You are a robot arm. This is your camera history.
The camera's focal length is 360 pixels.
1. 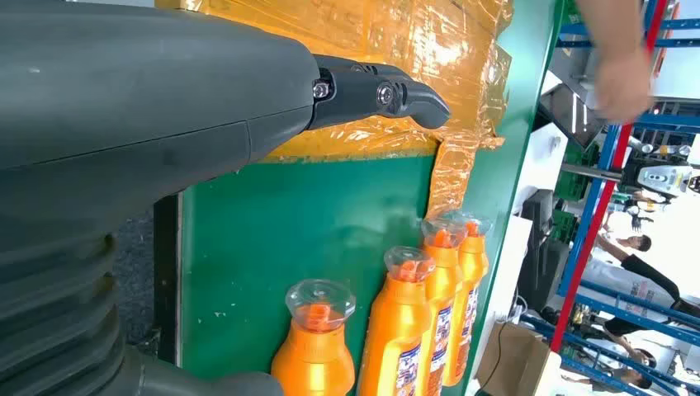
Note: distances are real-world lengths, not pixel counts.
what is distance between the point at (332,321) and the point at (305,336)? ~2.6 cm
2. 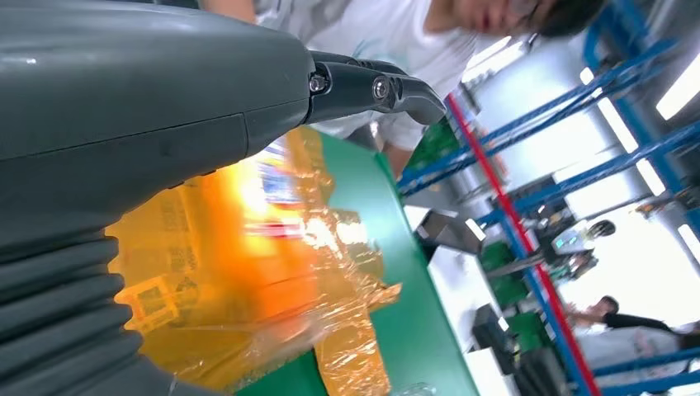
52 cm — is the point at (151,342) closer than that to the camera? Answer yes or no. Yes
